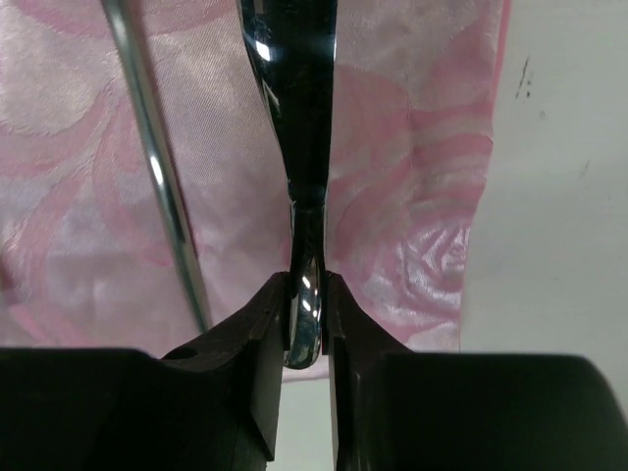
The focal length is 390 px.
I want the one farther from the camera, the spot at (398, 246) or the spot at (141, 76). the spot at (398, 246)
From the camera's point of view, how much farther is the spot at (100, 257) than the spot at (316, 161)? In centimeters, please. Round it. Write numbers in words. two centimetres
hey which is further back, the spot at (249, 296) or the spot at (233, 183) the spot at (249, 296)
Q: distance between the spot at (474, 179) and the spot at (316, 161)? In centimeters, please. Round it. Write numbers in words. seven centimetres
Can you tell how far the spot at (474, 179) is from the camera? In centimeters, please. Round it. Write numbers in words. fourteen centimetres
